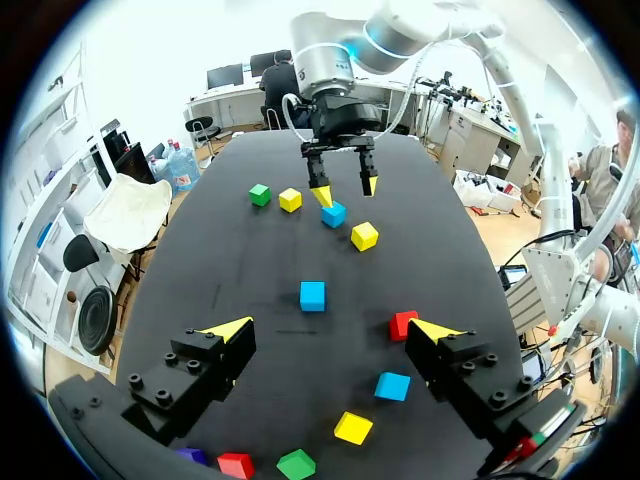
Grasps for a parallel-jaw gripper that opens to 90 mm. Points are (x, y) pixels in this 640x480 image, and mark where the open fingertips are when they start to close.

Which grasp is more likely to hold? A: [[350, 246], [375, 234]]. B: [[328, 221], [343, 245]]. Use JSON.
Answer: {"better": "A", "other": "misses"}

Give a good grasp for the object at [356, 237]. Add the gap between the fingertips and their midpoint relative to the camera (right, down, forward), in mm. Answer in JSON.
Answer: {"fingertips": [[348, 230], [367, 256]], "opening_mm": 59, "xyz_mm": [45, -3, 341]}

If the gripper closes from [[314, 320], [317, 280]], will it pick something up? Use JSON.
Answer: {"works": true}

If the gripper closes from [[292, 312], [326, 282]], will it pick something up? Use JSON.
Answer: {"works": true}

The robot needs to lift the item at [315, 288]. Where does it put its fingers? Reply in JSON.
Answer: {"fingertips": [[294, 299], [331, 300]]}

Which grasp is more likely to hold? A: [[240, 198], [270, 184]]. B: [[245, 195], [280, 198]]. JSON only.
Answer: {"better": "B", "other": "misses"}

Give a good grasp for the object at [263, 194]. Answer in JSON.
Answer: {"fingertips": [[245, 206], [277, 191]]}

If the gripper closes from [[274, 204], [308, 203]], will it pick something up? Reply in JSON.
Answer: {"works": true}

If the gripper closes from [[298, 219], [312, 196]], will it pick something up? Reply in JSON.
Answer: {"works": false, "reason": "slips"}

